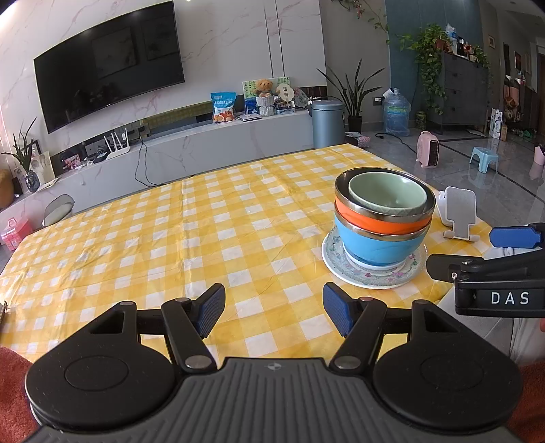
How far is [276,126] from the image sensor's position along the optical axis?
1.77 m

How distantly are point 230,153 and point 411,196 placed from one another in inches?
64.78

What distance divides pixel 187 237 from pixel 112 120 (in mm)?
1781

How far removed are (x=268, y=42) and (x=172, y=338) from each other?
2.14 metres

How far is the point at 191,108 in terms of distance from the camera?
174.1 cm

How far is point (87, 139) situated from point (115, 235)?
1.74 metres

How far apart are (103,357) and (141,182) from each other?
1.88m

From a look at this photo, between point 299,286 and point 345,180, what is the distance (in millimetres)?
144

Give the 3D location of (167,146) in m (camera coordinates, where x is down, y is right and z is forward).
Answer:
(-0.569, -0.737, 1.598)

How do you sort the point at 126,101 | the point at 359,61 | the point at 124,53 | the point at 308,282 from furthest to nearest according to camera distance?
the point at 359,61, the point at 126,101, the point at 124,53, the point at 308,282

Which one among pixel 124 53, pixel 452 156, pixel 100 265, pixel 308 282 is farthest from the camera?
pixel 452 156

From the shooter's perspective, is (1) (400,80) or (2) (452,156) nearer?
(2) (452,156)

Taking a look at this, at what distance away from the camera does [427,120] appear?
2284 mm

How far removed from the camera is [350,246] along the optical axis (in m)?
0.29

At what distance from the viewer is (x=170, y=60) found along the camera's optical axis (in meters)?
1.41

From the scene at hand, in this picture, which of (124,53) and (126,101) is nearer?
(124,53)

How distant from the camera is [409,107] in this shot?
2.02 meters

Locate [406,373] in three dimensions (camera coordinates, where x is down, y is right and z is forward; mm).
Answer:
(37, 34, 50)

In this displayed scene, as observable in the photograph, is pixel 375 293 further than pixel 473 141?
No

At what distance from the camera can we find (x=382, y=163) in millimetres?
620

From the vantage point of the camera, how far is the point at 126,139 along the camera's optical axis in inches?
63.83

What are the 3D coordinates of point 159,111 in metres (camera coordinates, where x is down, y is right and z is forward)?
(-0.890, -0.869, 1.664)

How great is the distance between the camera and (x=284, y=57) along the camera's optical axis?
5.627 ft
